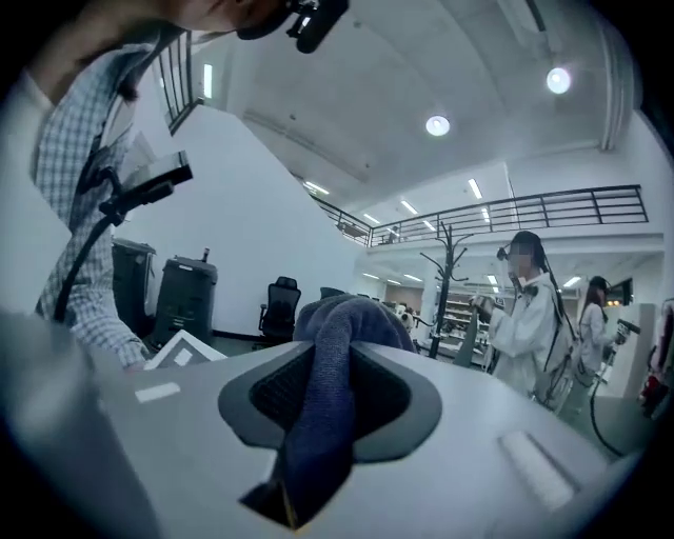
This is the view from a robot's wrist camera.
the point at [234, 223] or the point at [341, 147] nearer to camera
Looks like the point at [234, 223].
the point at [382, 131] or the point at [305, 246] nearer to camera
Looks like the point at [305, 246].
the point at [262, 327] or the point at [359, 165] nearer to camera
Looks like the point at [262, 327].
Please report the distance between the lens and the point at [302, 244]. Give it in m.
Around 2.59m.
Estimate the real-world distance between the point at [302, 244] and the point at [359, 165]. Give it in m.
Looks like 3.66m.
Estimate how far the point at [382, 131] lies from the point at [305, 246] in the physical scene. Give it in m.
Best guess: 3.48m.
